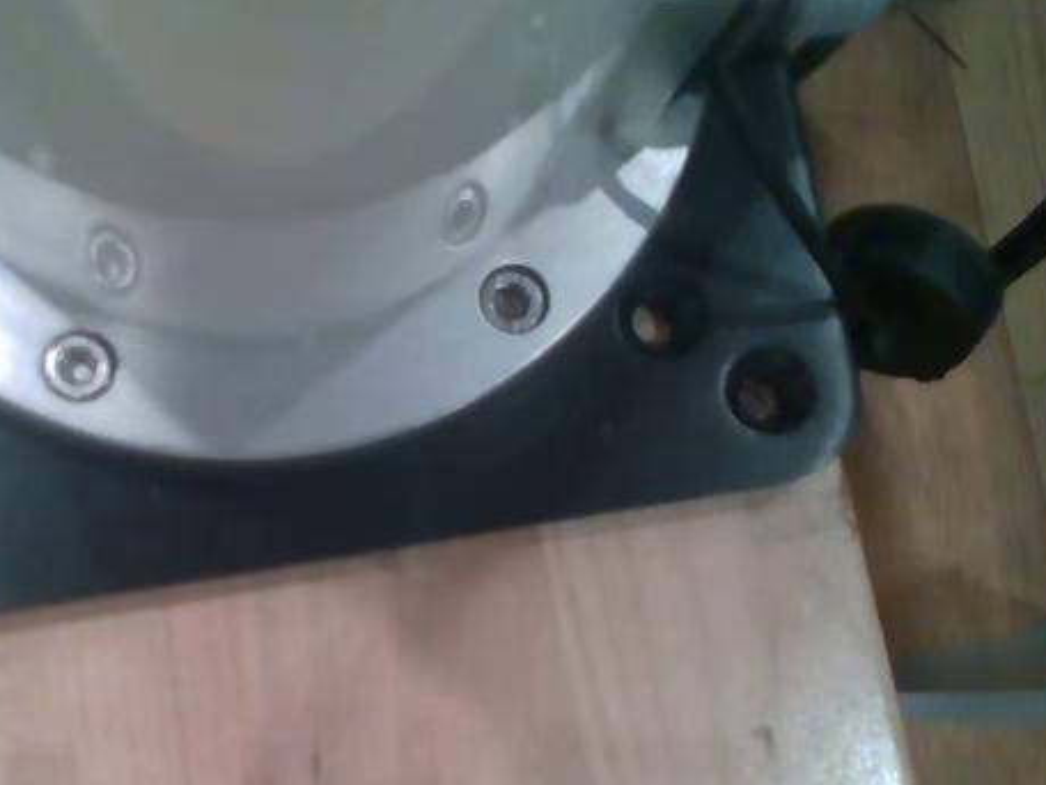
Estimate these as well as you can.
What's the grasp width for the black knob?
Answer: 2.3 cm
